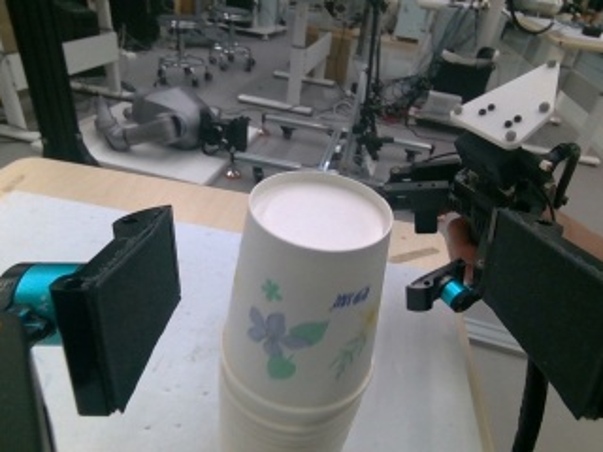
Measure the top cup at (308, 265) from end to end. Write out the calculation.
Real size ≈ 10.1 cm
Edge pixels: (289, 405), (322, 172)
Size in the image = √((322 − 289)² + (405 − 172)²) = 235 px
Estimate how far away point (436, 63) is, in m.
2.537
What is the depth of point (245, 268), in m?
0.154
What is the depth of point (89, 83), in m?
2.538
